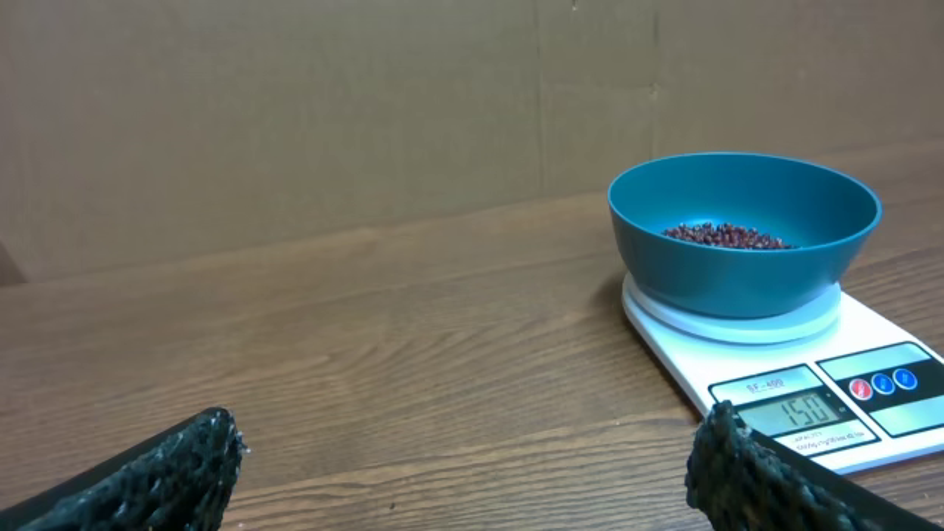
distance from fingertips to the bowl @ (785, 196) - 15in
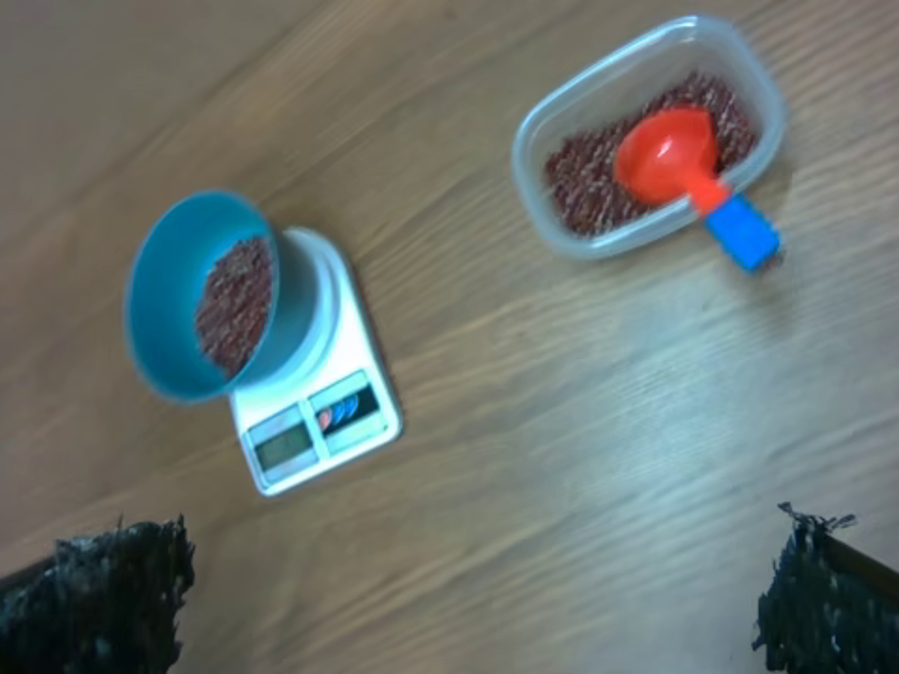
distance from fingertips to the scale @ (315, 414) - 18in
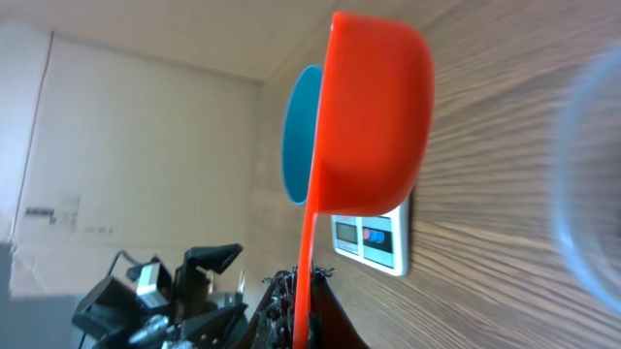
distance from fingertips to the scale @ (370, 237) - 11in
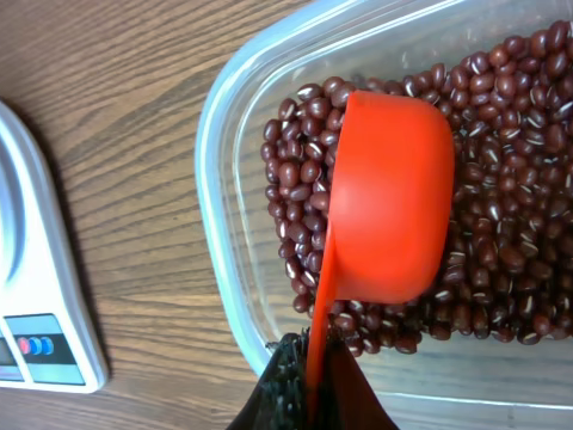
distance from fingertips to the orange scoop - 2in
